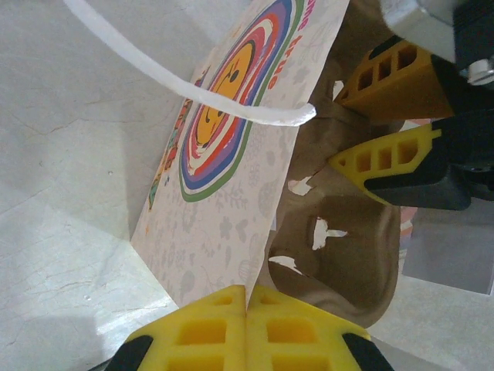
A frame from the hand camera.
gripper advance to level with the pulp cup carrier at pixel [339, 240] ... 89 millimetres
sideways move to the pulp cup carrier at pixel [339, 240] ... 61 millimetres to the right
